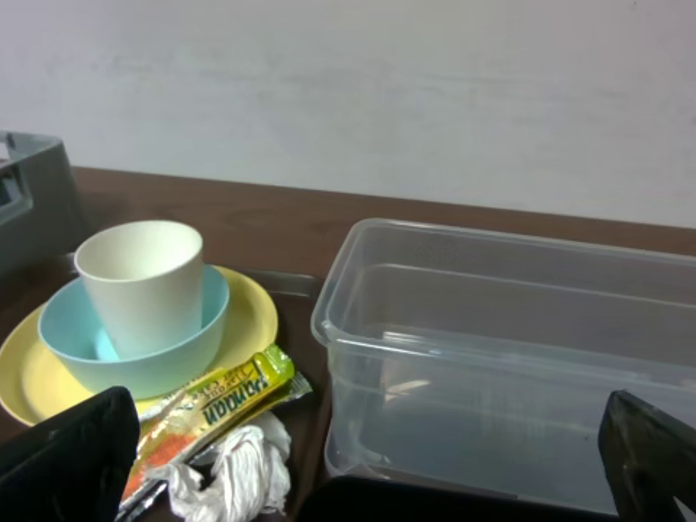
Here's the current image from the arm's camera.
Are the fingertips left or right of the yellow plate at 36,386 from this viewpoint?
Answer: Right.
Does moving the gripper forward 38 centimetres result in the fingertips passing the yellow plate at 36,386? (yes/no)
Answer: Yes.
